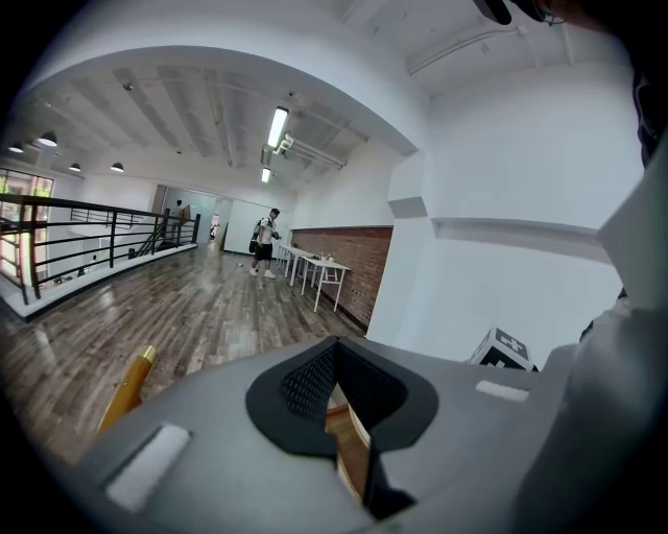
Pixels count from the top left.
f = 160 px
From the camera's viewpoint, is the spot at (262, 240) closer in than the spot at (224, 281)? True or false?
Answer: false
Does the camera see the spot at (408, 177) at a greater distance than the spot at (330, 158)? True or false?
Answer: false
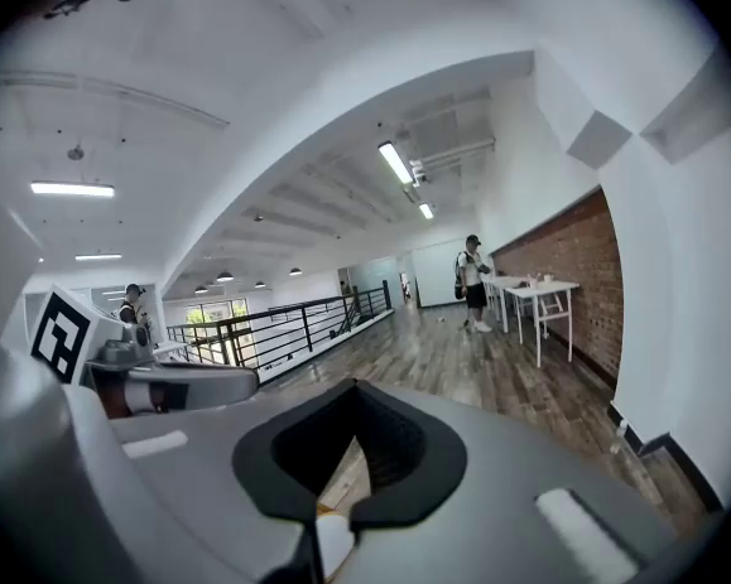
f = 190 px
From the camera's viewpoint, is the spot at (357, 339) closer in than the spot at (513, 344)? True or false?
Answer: false
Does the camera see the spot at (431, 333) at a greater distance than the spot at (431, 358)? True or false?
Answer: true
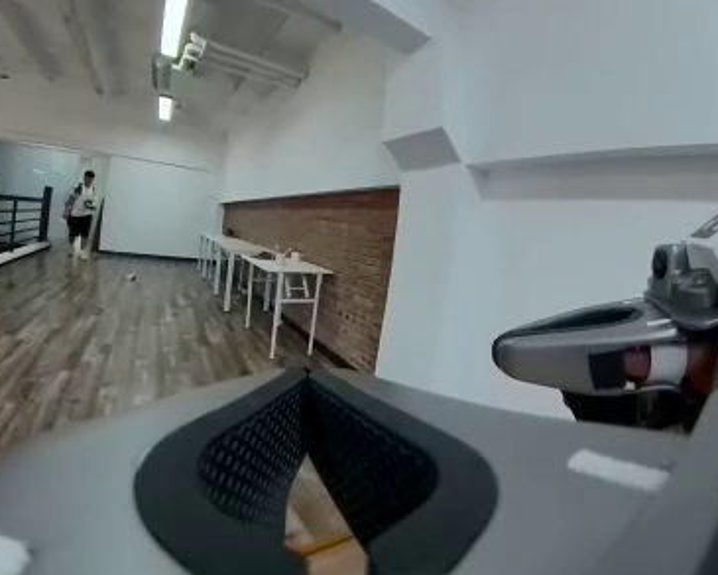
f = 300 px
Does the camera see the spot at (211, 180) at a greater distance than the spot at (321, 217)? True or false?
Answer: true
